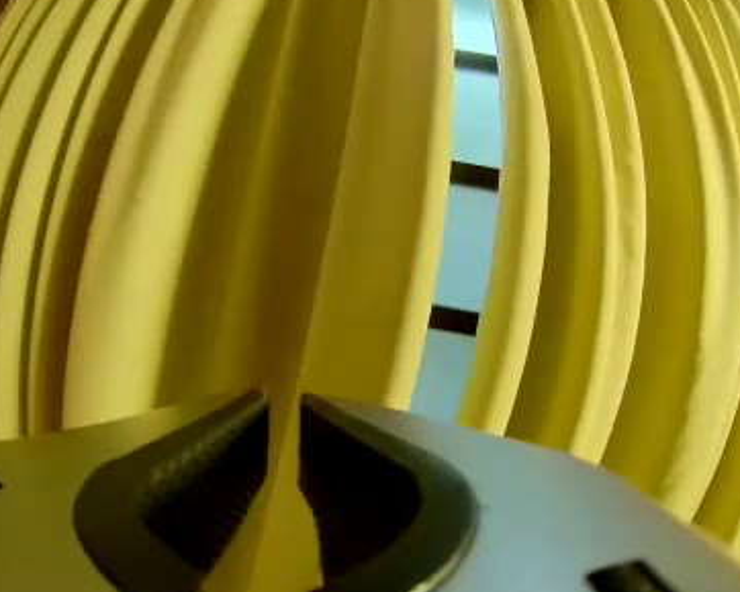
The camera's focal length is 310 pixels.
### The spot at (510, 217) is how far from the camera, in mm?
I'd say 352 millimetres.

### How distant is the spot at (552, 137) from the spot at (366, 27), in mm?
290 millimetres

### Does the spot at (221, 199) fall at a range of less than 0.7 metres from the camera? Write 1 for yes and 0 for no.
1

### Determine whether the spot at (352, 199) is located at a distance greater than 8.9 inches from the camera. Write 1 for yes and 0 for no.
1

